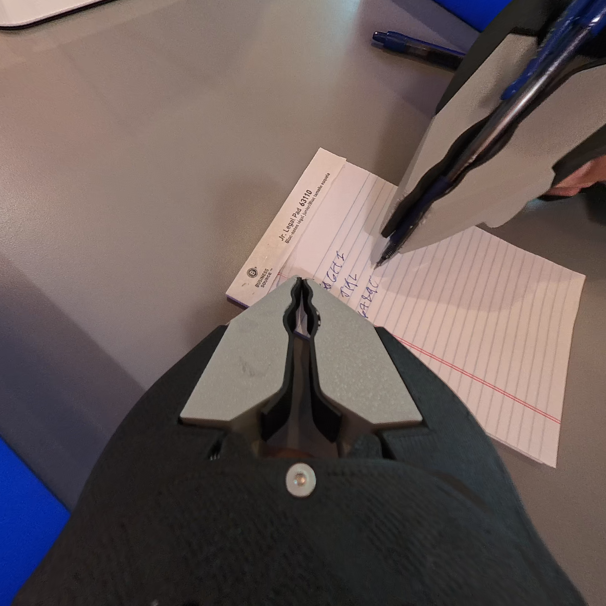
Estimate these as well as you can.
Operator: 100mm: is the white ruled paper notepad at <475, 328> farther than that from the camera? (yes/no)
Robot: Yes.
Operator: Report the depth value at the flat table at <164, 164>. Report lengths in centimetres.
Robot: 17.2cm or so.
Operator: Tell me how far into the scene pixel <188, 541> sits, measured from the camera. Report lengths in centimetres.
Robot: About 4.2cm.
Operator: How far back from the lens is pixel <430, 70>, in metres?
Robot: About 0.226m.
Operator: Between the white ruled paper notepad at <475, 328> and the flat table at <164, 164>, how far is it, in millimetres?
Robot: Estimated: 232mm.
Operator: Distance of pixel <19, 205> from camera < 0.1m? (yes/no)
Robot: No.
